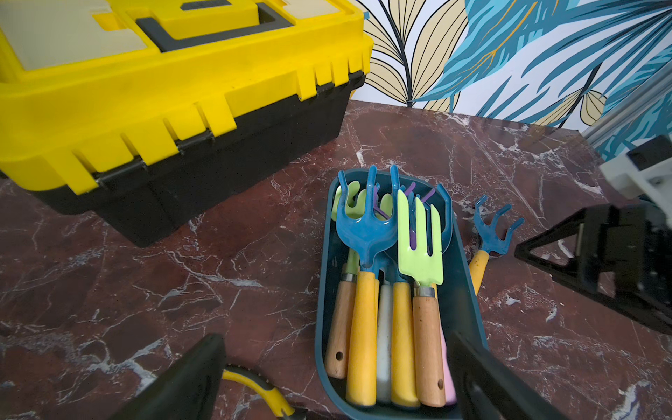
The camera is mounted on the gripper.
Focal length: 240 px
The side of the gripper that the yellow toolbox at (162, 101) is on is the left.
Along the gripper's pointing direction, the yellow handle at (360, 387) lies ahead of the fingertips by 5.0 centimeters.
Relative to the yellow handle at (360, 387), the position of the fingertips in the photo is higher.
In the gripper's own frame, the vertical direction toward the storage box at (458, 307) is down.
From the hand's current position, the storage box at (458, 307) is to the right.
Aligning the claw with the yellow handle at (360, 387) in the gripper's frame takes 2.1 centimeters right and 12.5 centimeters down.
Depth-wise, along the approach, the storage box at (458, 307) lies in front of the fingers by 12.6 centimeters.
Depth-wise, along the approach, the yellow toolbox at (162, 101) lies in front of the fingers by 12.9 centimeters.
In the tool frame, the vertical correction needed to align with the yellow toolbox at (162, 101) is 7.6 centimeters up.
